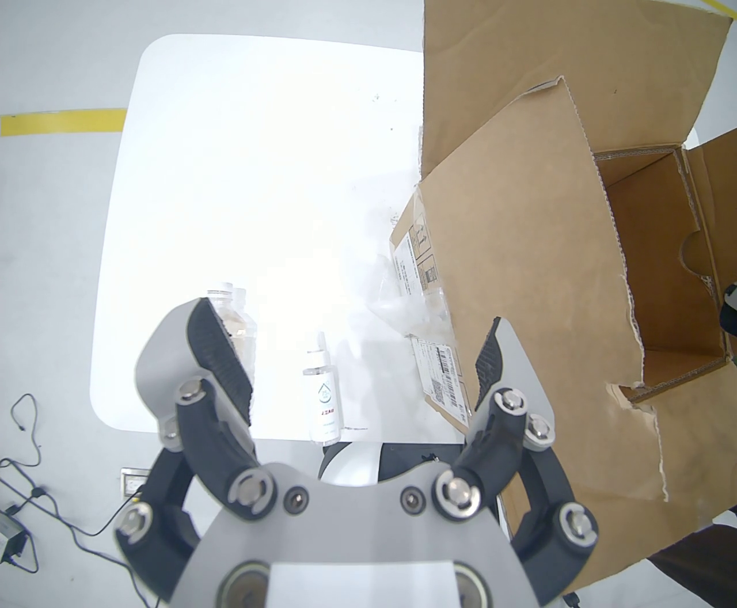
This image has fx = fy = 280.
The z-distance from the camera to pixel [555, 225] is 14.0 cm.
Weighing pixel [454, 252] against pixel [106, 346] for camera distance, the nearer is pixel [454, 252].
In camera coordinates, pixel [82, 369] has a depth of 89.9 cm.
